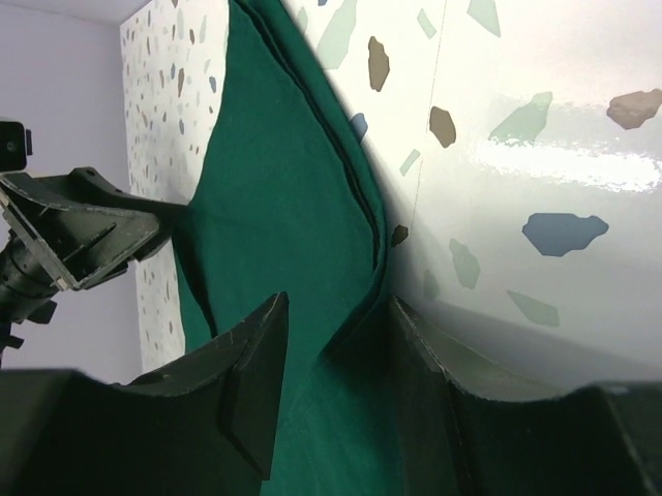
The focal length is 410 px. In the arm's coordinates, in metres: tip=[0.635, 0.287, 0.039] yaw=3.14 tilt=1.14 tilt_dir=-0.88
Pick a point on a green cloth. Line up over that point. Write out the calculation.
Green cloth: pixel (283, 216)
Where the gripper would land: (353, 300)
Gap right in the image ≈ -0.065 m
Gap up in the image ≈ 0.031 m
Image right, in the arm's axes = (cos(yaw), sin(yaw)) = (cos(3.14), sin(3.14)) = (-1.000, 0.002)
Image up, in the arm's axes = (-sin(yaw), cos(yaw)) = (-0.002, -1.000)
Move = gap right × image right + gap up × image up = -0.065 × (-1.000, 0.002) + 0.031 × (-0.002, -1.000) = (0.065, -0.031) m
Target = tip + move = (0.635, 0.287) + (0.065, -0.031) = (0.700, 0.256) m
Length of the move = √(0.065² + (-0.031)²) = 0.072 m
Lined up before moving (within 0.02 m)? 0.072 ≥ 0.02, so no
